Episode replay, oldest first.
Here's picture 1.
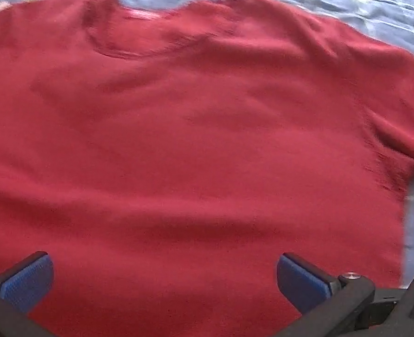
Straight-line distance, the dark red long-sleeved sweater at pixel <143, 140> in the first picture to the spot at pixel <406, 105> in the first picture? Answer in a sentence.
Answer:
Going straight from the dark red long-sleeved sweater at pixel <143, 140> in the first picture to the spot at pixel <406, 105> in the first picture covers 8.8 inches.
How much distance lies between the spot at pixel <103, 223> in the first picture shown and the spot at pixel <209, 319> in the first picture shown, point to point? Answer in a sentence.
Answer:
The distance separating the spot at pixel <103, 223> in the first picture shown and the spot at pixel <209, 319> in the first picture shown is roughly 3.6 inches.
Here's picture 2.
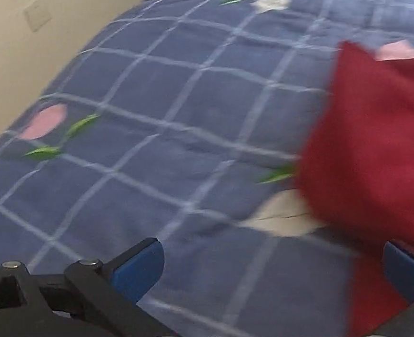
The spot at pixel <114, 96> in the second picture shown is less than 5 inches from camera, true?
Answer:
no
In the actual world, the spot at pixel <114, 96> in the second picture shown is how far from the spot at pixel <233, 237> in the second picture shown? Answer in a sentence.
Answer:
distance from the spot at pixel <114, 96> in the second picture shown to the spot at pixel <233, 237> in the second picture shown is roughly 7.2 inches
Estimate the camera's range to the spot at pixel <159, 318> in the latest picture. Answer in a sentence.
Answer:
From where the picture was taken, the spot at pixel <159, 318> in the latest picture is about 8.0 inches away.
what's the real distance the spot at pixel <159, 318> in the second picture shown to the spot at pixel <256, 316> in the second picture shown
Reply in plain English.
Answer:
Straight-line distance, the spot at pixel <159, 318> in the second picture shown to the spot at pixel <256, 316> in the second picture shown: 2.3 inches.
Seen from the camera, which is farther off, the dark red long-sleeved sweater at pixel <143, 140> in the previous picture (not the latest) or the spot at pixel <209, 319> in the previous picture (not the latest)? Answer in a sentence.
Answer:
Comparing the spot at pixel <209, 319> in the previous picture (not the latest) and the dark red long-sleeved sweater at pixel <143, 140> in the previous picture (not the latest), the more distant object is the dark red long-sleeved sweater at pixel <143, 140> in the previous picture (not the latest).
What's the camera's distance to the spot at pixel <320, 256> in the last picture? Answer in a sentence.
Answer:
The z-distance from the camera to the spot at pixel <320, 256> in the last picture is 8.2 inches.
